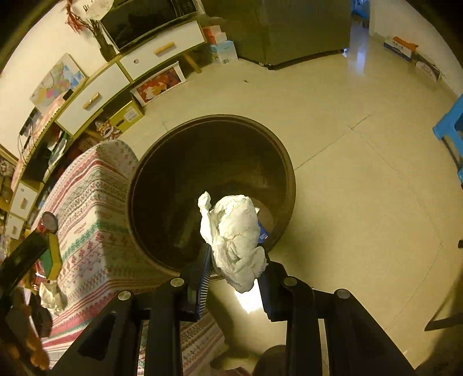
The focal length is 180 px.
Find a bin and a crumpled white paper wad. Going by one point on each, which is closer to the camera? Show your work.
Bin: at (211, 121), depth ≈ 27.6 cm
Crumpled white paper wad: at (234, 234), depth ≈ 11.0 cm
Compare the depths: 11.0 < 27.6
Closer: crumpled white paper wad
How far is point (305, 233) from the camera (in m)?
0.44
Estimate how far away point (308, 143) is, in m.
0.54
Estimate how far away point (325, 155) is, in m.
0.51
